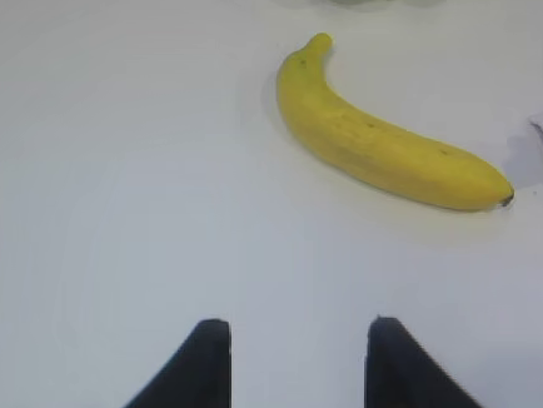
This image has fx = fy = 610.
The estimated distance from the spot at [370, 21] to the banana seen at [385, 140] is 6.7 inches.
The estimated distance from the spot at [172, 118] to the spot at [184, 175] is 2.2 inches.
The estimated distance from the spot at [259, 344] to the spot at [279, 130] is 6.5 inches.
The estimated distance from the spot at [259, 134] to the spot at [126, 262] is 5.2 inches.
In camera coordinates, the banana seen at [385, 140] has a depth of 15.4 inches.
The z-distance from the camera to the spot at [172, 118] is 18.2 inches.
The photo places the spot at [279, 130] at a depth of 17.7 inches.
